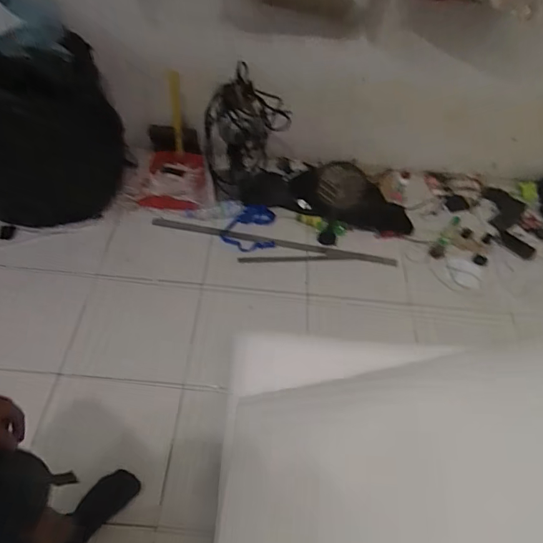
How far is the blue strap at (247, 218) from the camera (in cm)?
182.2
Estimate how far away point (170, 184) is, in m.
1.839
